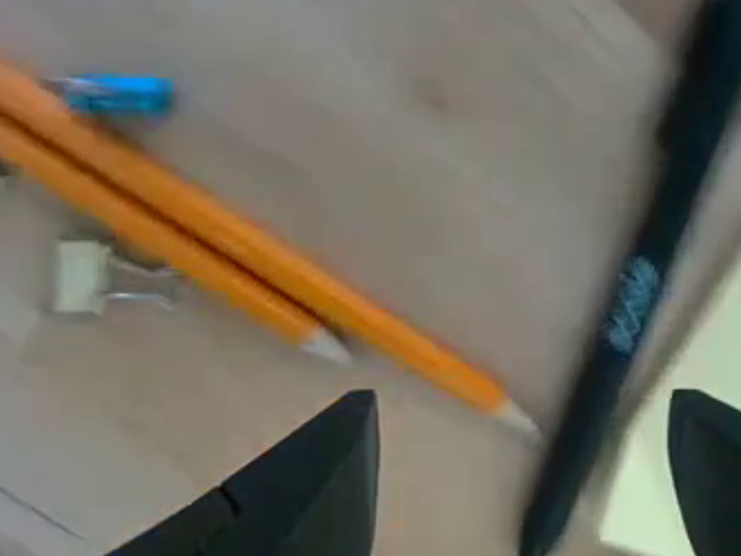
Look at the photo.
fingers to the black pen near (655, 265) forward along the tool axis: 4.8 cm
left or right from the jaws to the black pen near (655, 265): right
